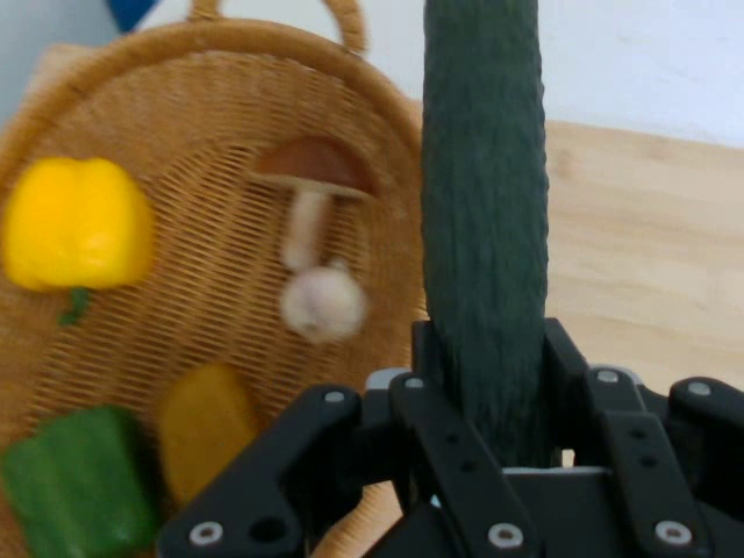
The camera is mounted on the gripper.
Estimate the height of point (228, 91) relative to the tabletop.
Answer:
16 mm
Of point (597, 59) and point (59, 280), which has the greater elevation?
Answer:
Point (59, 280)
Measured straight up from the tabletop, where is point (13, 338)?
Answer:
0 mm
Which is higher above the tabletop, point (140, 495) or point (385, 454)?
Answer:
Point (385, 454)
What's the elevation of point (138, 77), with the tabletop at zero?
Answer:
36 mm
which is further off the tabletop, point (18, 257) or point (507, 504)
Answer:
Point (507, 504)
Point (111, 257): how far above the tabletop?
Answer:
54 mm
